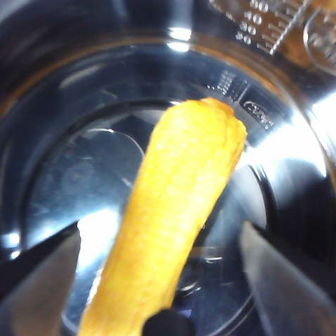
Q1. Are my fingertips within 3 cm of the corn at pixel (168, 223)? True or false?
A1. true

